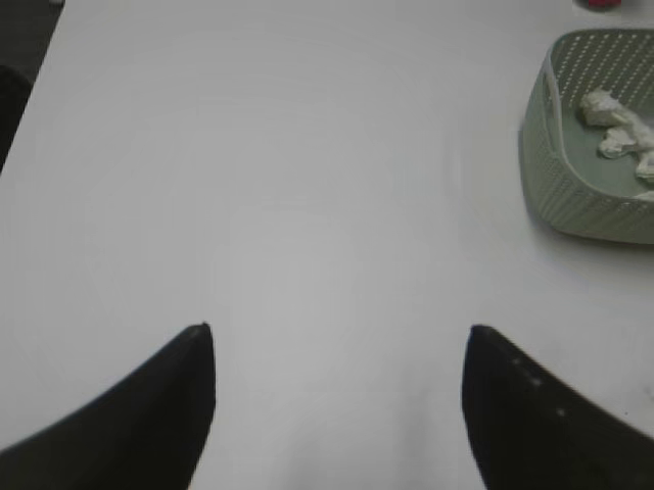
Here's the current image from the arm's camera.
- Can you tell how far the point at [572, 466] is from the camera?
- 7.0 cm.
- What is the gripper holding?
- The gripper isn't holding anything; there is only bare white surface between its fingers.
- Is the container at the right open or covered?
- Open at the top
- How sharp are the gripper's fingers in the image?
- Blurry and out of focus
